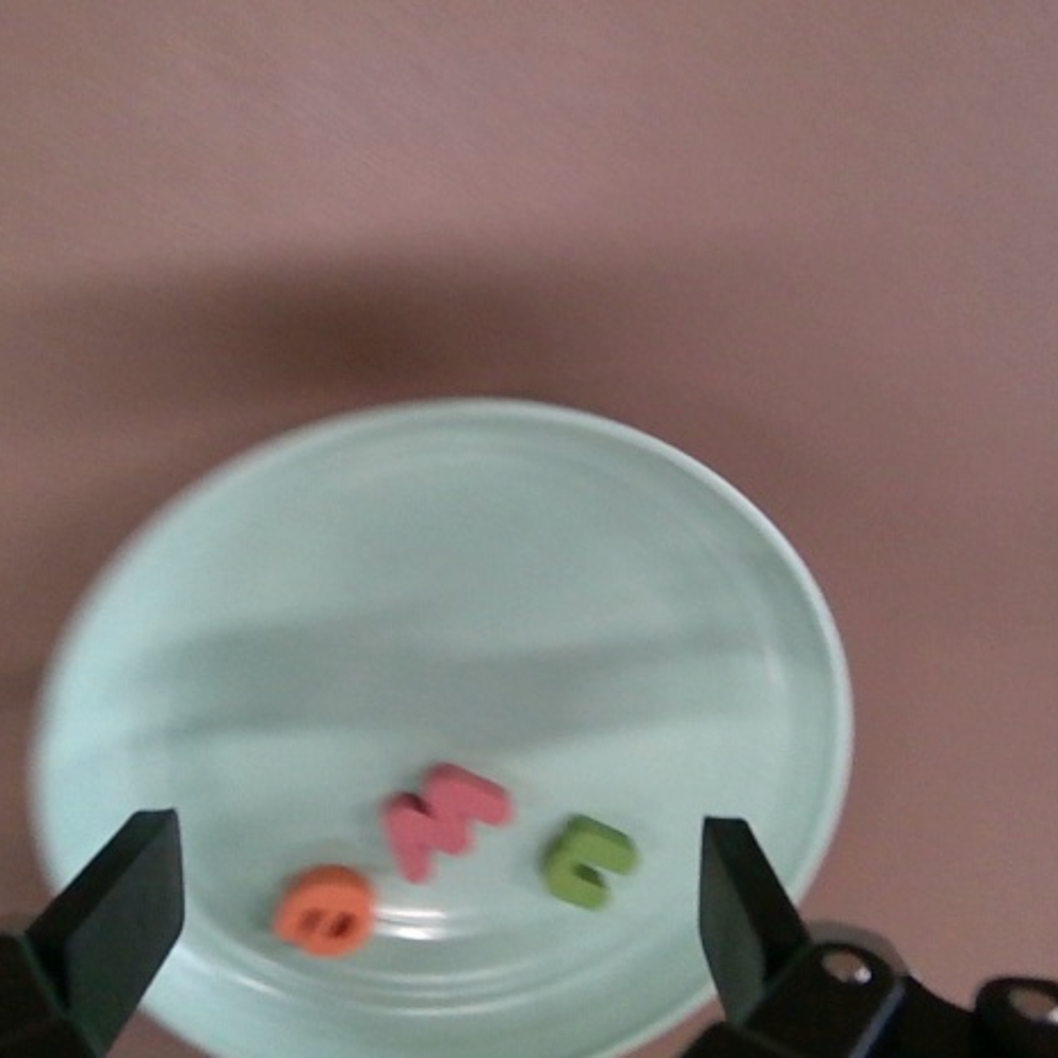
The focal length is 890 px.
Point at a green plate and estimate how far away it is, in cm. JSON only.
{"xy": [514, 591], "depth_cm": 22.6}
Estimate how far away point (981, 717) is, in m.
0.261
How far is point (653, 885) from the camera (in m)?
0.253
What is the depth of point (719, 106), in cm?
20.0
